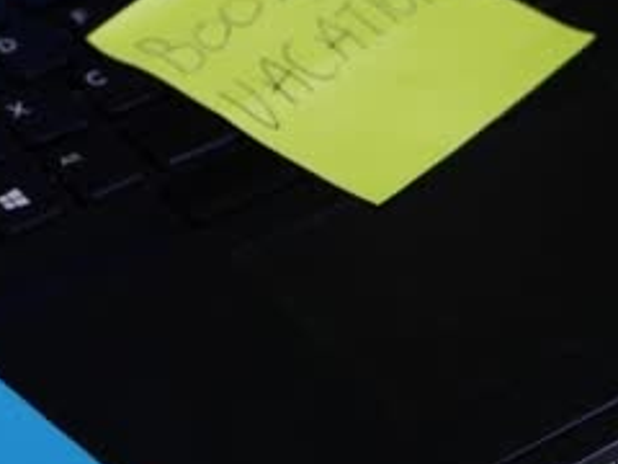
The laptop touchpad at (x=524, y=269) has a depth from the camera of 16in.
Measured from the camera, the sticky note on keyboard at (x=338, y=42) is 17in away.
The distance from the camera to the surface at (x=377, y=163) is 16in.
